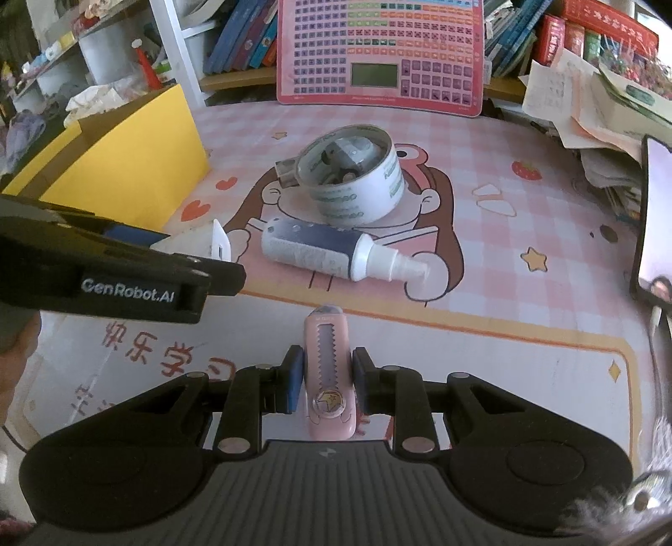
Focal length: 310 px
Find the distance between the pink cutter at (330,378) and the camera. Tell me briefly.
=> The depth of the pink cutter at (330,378) is 12.2 centimetres.
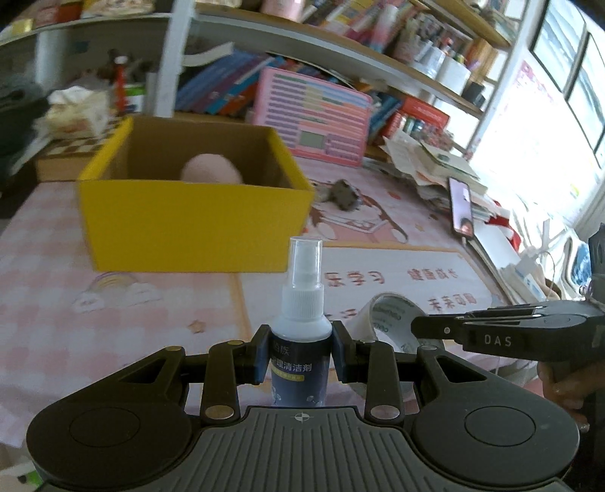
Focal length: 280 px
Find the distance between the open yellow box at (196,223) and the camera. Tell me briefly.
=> The depth of the open yellow box at (196,223) is 26.2 centimetres.
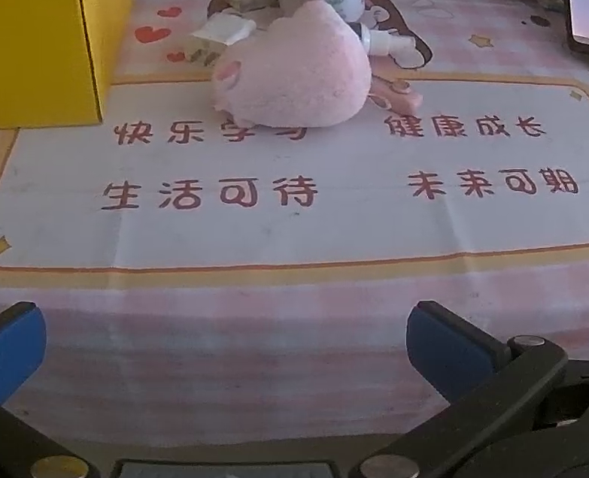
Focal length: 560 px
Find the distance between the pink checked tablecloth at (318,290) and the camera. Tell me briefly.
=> The depth of the pink checked tablecloth at (318,290) is 30.6 centimetres.
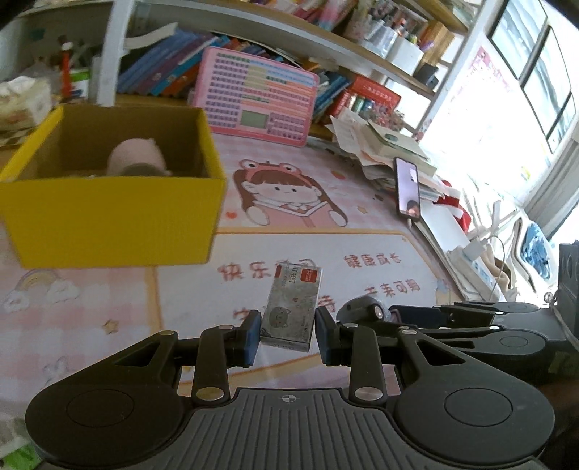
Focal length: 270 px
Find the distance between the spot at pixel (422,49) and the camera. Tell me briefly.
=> The depth of the spot at pixel (422,49) is 56.5 centimetres.
